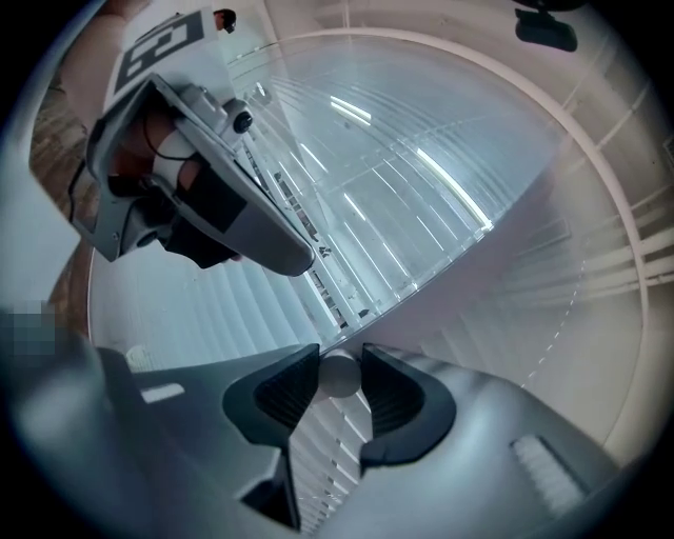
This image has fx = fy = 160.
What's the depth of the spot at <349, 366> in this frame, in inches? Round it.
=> 4 in
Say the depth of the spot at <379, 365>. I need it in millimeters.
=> 84 mm
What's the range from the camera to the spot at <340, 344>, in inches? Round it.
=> 4 in
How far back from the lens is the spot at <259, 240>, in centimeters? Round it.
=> 8 cm
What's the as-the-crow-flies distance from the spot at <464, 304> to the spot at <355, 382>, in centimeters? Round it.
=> 11 cm
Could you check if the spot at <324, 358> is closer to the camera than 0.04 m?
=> no
